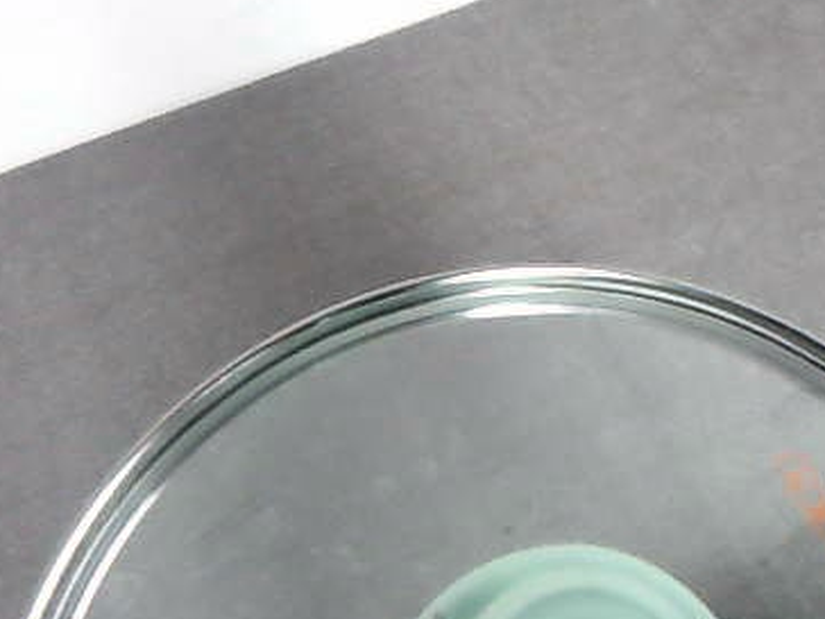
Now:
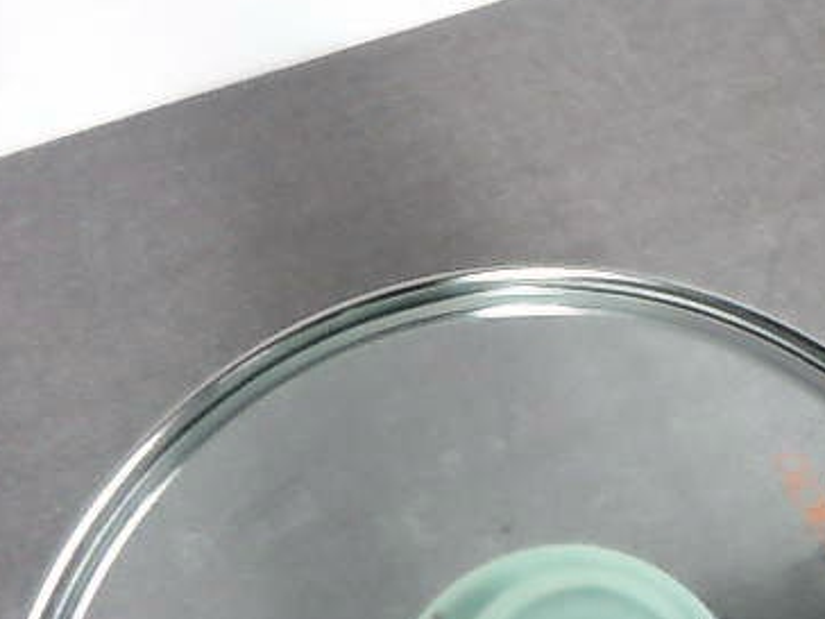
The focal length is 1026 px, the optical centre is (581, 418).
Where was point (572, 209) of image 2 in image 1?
[499, 227]
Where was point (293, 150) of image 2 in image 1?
[216, 181]
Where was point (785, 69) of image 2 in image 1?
[707, 77]
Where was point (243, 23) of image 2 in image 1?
[157, 57]
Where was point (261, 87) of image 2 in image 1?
[182, 119]
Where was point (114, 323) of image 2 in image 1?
[38, 365]
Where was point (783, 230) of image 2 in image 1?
[710, 237]
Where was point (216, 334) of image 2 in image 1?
[142, 371]
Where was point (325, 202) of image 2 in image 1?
[249, 232]
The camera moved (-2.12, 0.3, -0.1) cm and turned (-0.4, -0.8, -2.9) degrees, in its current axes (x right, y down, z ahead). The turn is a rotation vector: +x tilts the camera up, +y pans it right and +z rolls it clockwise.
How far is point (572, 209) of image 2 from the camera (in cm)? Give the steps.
In image 1: (499, 227)
Lens distortion: small
Without the rotation = (499, 227) rotated by (0.4, 0.8, 2.9) degrees = (523, 216)
Parallax in x = 523 - 572 = -49 px
Pixels from centre = 523 - 581 = -58 px
Depth = (focal length * move right - pixels from centre * move ahead) / parallax = (1026 * (-2.12) - (-58) * (-0.1)) / (-49) = (-2175.12 - 5.8) / (-49) = -2180.92 / (-49) = 44.5 cm
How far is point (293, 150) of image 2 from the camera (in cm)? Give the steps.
In image 1: (216, 181)
Lens distortion: small
Without the rotation = (216, 181) rotated by (0.4, 0.8, 2.9) degrees = (244, 157)
Parallax in x = 244 - 293 = -49 px
Pixels from centre = 244 - 581 = -337 px
Depth = (focal length * move right - pixels from centre * move ahead) / parallax = (1026 * (-2.12) - (-337) * (-0.1)) / (-49) = (-2175.12 - 33.7) / (-49) = -2208.82 / (-49) = 45.1 cm
